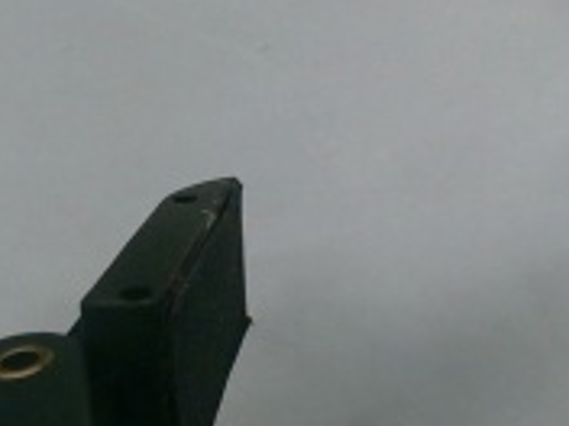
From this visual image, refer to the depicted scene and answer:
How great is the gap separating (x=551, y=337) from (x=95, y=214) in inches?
3.94

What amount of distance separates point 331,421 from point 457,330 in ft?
0.099

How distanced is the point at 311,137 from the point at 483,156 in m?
0.041

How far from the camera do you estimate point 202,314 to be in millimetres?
83

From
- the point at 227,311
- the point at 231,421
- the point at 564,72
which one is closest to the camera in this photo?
the point at 227,311

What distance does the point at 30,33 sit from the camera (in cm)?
19.7

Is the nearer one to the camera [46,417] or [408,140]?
[46,417]

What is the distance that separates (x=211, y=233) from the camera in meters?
0.088

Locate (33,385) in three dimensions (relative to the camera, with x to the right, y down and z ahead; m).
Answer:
(-0.022, 0.015, 0.066)

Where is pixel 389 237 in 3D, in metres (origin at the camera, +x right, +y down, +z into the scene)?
(0.023, 0.005, 0.150)

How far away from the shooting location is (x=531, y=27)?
7.24 inches

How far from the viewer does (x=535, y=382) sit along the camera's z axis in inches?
5.06

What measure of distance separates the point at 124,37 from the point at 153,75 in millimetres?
18

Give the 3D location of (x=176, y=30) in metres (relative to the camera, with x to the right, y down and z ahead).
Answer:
(-0.029, -0.050, 0.193)

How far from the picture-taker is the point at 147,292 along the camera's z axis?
7.4cm

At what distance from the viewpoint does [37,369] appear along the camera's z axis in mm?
68

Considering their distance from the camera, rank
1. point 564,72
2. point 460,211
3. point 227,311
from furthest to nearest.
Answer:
point 564,72
point 460,211
point 227,311

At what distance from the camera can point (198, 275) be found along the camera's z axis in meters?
0.081

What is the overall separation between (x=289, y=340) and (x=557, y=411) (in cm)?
5.2

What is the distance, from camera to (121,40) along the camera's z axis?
0.193 metres

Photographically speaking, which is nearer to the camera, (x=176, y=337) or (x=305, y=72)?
(x=176, y=337)

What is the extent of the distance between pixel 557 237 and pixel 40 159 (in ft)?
0.392
